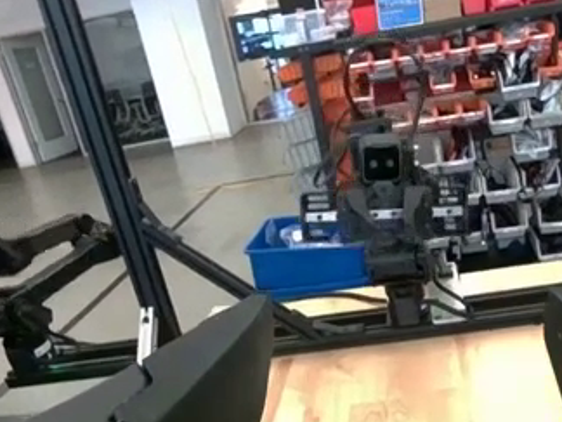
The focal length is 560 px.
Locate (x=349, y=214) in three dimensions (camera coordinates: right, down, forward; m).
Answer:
(0.073, 0.004, 0.582)

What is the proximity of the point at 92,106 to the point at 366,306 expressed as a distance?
495 millimetres

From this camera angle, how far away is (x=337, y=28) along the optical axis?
2.727 m

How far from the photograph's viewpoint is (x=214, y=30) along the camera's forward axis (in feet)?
19.132

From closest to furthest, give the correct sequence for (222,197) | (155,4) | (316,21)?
1. (316,21)
2. (222,197)
3. (155,4)

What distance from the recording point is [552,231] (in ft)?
7.588

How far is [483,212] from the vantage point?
2353mm

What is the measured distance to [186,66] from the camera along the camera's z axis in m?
5.946

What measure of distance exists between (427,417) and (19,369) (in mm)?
646

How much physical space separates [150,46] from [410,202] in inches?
227.93

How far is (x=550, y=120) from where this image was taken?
7.023 ft

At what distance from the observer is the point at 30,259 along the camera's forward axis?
981 millimetres

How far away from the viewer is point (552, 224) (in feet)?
7.548

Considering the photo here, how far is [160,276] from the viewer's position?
834 millimetres

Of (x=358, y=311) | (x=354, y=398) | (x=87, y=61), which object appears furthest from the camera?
(x=358, y=311)

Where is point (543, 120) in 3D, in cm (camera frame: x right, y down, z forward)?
(106.2, -36.6, 214.3)

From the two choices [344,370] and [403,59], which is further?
[403,59]

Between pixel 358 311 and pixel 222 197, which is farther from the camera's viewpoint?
pixel 222 197

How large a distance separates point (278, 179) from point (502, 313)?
4330 mm

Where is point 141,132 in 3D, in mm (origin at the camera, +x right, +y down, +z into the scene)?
(-1449, -826, 6178)

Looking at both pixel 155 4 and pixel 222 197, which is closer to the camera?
pixel 222 197

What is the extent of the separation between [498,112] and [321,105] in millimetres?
912

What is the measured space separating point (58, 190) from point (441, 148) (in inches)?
151.13
